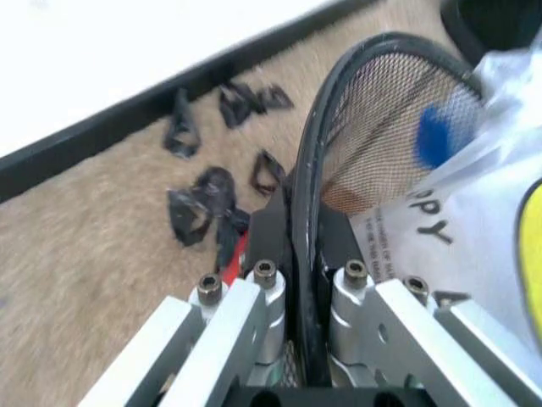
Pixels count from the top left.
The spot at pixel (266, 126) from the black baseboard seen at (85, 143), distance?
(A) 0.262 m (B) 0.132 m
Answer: A
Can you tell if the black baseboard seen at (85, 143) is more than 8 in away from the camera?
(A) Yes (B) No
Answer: A
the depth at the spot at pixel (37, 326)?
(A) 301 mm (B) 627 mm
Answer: A
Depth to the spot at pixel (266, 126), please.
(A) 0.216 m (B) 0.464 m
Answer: B
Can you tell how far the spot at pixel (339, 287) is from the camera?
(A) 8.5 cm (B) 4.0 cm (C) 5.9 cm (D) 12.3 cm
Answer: A
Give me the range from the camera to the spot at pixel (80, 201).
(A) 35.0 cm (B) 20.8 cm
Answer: A
